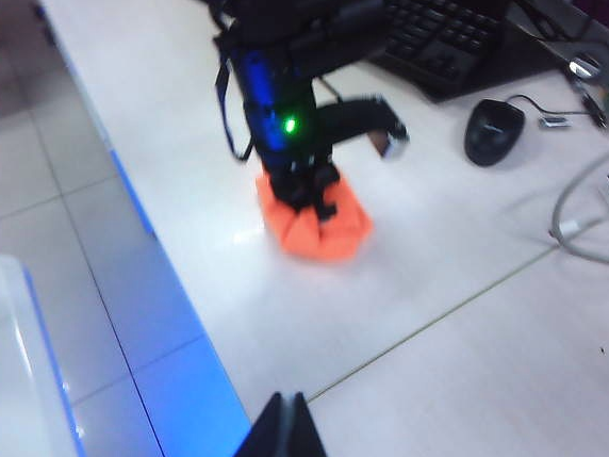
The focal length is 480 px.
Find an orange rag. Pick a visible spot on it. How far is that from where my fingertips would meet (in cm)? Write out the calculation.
Where the fingertips would meet: pixel (286, 399), depth ≈ 9.6 cm
Orange rag: pixel (333, 239), depth ≈ 44.0 cm
Forward = object depth − fingertip depth = 44.0 − 9.6 = 34.4 cm
Right of the fingertips ≈ 1.1 cm
Down from the fingertips ≈ -1.1 cm
Straight-line distance = √(forward² + right² + down²) = √(34.4² + 1.1² + (-1.1)²) = 34.4 cm
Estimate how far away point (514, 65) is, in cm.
66.0
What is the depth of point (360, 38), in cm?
34.2
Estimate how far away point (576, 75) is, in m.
0.66
